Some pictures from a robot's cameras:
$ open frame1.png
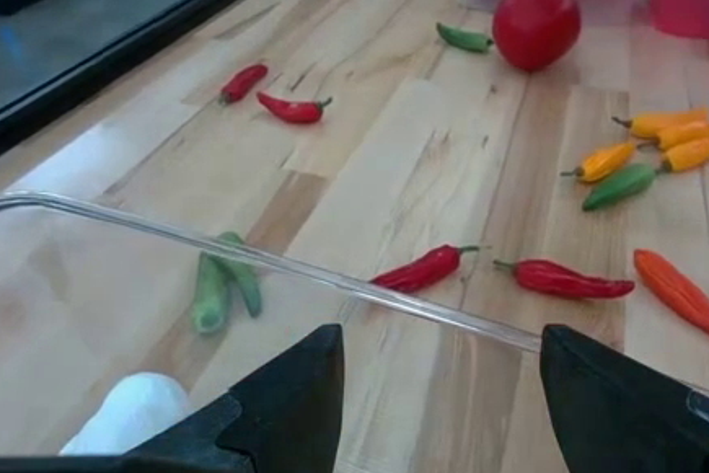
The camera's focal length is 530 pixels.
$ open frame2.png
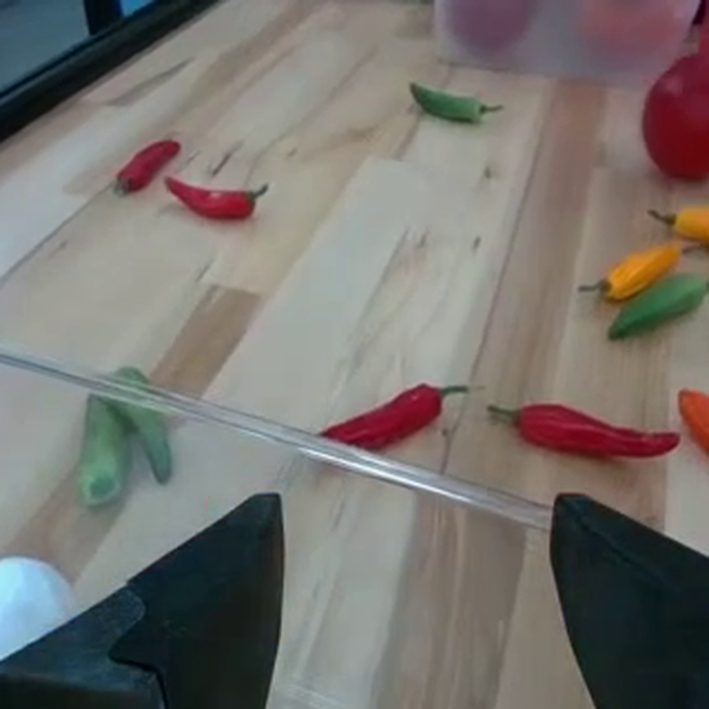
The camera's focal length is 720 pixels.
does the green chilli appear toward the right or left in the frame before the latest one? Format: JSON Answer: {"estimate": "right"}
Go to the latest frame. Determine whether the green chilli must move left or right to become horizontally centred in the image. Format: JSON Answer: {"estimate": "left"}
